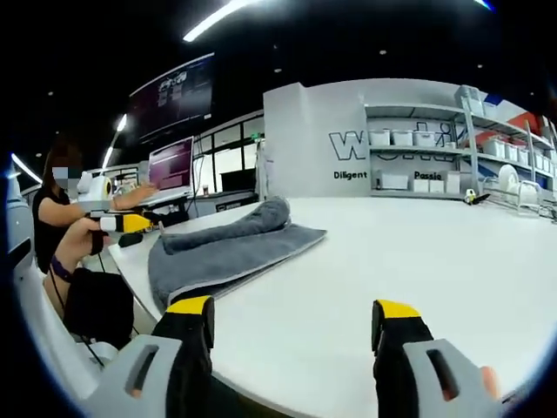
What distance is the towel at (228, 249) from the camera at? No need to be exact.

The towel at (228, 249) sits about 335 mm away.

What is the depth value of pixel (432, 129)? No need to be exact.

Maybe 1925 mm.

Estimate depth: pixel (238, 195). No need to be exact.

I'd say 2704 mm.

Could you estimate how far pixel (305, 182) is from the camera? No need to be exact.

It's about 2891 mm away.

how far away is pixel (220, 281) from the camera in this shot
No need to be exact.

Its depth is about 213 mm.

